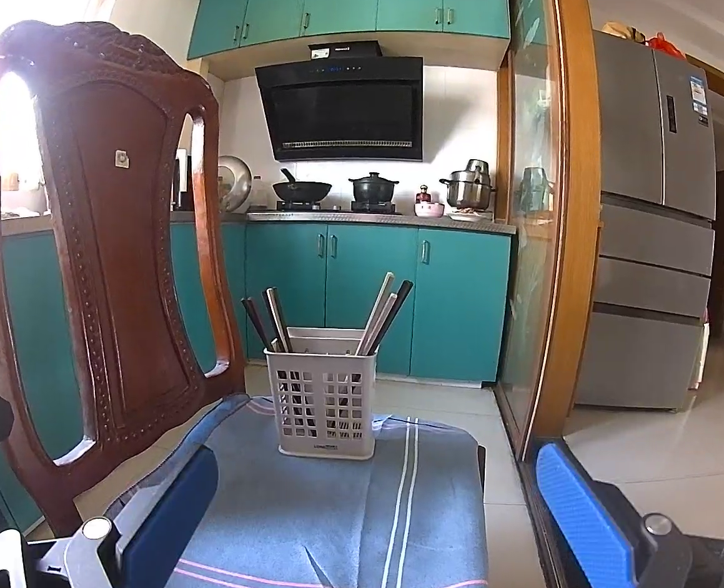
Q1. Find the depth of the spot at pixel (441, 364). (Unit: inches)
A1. Close to 70.9 inches.

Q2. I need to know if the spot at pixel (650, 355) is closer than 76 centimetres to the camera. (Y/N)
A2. N

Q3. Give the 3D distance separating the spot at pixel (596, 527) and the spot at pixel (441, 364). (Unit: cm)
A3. About 178.9 centimetres, straight-line.

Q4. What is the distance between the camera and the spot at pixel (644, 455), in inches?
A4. Roughly 44.3 inches from the viewpoint.

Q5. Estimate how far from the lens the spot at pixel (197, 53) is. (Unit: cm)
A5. Approximately 185.2 centimetres.

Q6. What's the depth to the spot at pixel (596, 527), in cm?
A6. Looks like 6.6 centimetres.

